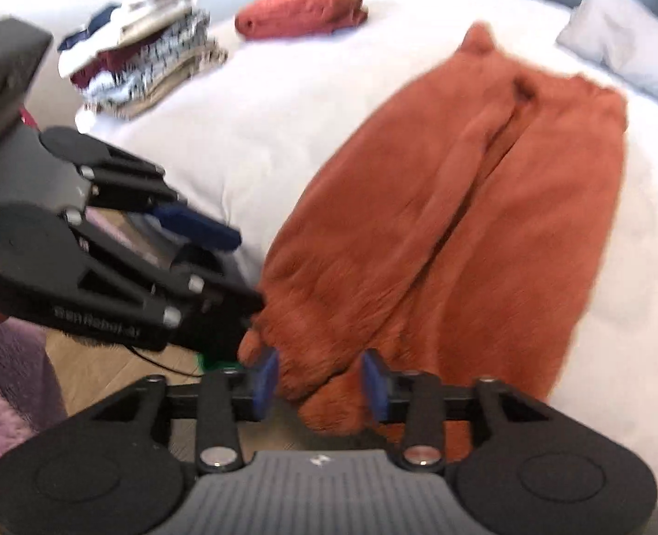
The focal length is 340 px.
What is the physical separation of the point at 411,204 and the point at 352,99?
0.819 ft

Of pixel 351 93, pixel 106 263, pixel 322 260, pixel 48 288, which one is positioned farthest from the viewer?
pixel 351 93

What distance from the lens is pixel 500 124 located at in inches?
9.45

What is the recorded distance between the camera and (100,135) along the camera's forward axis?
465mm

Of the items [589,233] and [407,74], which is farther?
[407,74]

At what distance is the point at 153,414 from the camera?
0.066 metres

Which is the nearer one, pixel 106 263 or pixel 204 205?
pixel 106 263

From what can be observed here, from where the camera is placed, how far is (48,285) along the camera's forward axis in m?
0.088

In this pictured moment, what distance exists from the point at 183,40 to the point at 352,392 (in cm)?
59.6

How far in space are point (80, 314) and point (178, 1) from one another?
1.883ft

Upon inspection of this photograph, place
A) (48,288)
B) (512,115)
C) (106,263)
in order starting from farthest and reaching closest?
1. (512,115)
2. (106,263)
3. (48,288)

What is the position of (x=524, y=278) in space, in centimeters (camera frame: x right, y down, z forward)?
(11.0, 0.6, 17.3)

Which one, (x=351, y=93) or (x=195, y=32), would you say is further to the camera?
(x=195, y=32)

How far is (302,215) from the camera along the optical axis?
23.0 cm

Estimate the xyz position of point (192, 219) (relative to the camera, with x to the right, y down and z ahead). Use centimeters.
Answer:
(-7.8, -2.8, 18.7)

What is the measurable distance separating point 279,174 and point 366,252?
6.44 inches

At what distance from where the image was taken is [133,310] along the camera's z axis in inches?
4.40

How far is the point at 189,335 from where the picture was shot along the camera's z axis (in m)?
0.155

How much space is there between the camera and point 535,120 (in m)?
0.255

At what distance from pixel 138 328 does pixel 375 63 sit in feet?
1.617

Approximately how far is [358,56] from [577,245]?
45.1 centimetres

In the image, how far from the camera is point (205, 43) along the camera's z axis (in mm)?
497

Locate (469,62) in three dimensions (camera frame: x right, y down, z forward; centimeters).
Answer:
(16.4, -24.0, 33.0)
